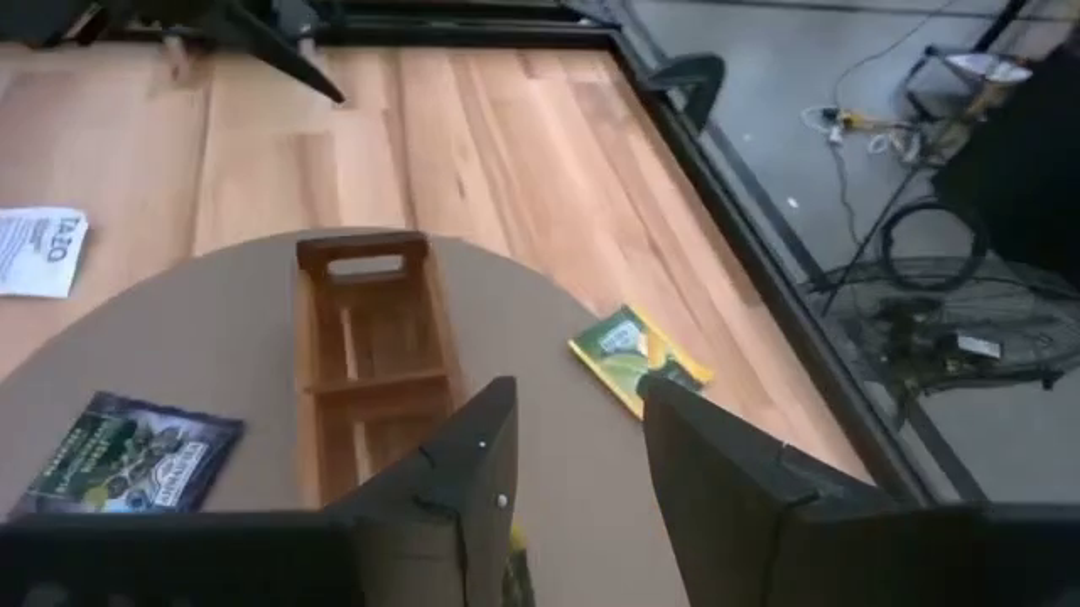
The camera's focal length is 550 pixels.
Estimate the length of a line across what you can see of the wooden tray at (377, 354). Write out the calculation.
Real span ≈ 7.7 cm
Edge pixels: (296, 373), (458, 364)
Span in pixels = sqrt((458 - 296)^2 + (373 - 364)^2) = 162 px
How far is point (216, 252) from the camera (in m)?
0.348
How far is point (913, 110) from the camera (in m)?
2.412
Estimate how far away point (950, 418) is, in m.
1.435
